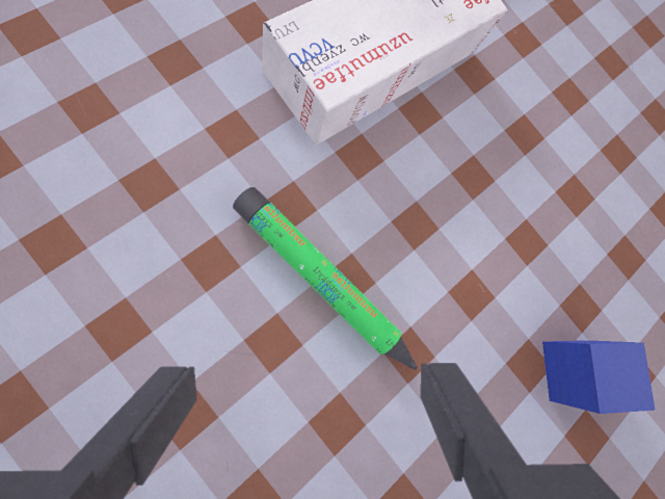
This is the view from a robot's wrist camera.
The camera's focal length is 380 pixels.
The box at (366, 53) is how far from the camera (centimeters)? approx. 19.5 centimeters
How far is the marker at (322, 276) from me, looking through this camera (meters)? approx. 0.190 meters
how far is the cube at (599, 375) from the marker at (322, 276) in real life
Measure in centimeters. approx. 14.8 centimeters
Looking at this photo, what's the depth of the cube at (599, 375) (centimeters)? approx. 19.0 centimeters
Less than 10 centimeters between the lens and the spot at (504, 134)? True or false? false
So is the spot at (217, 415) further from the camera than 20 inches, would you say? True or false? false
